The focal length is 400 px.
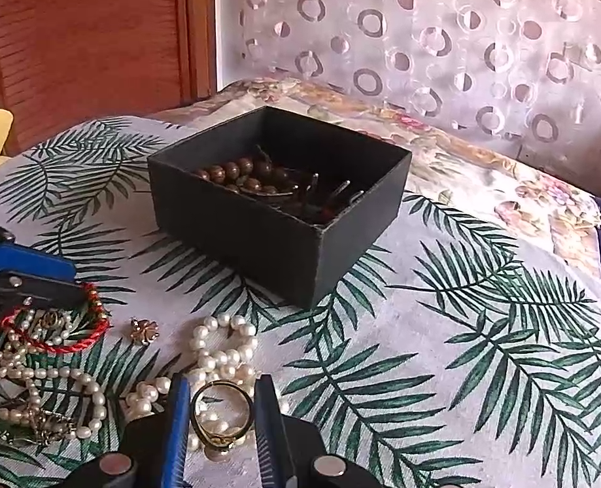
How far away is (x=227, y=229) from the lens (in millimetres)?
228

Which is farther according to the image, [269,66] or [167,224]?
[269,66]

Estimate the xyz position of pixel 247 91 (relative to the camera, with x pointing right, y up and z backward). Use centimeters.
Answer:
(-16.3, 52.8, -131.1)

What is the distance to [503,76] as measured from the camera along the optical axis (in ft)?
5.50

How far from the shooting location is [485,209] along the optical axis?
0.96 metres

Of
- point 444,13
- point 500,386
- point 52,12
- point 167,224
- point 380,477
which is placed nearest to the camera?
point 380,477

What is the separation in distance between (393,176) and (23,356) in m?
0.24

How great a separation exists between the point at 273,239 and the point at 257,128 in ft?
0.48

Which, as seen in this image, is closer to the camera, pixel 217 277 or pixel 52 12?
pixel 217 277

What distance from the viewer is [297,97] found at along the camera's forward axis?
53.07 inches

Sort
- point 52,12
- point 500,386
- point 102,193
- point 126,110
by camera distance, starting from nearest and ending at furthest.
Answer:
point 500,386
point 102,193
point 52,12
point 126,110

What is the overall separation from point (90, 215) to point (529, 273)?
34.5 centimetres

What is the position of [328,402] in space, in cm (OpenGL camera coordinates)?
(1.5, -7.4, -18.0)

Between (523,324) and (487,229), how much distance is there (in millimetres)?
105

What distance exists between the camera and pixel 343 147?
0.30 meters

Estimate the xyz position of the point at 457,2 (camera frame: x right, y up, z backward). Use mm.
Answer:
(803, 1152, -1575)

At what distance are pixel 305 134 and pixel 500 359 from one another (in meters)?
0.21

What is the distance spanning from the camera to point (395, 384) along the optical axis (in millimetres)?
193

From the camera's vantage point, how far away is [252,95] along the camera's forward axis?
128.3 cm

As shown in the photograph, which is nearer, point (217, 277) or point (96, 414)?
point (96, 414)

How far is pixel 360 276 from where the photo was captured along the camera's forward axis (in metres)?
0.25

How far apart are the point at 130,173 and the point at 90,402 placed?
0.23m

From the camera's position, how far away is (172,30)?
117.0cm
